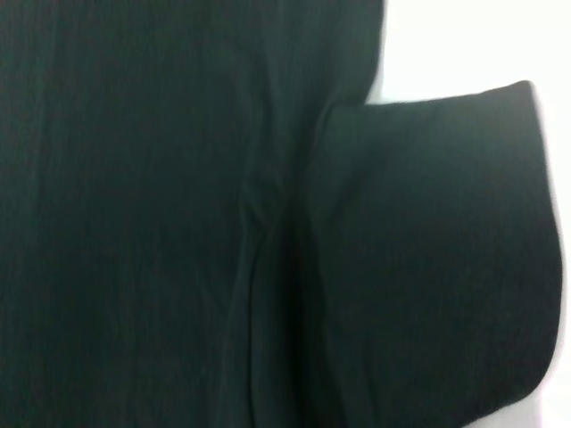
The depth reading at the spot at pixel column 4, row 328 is 0.345 m.
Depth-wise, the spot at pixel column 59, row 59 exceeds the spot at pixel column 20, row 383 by 0.065 m.
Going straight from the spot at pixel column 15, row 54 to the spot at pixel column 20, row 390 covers 0.250 m.
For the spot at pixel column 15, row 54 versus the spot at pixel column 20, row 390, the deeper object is the spot at pixel column 15, row 54.
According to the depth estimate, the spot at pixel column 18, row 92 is 0.402 m from the camera.
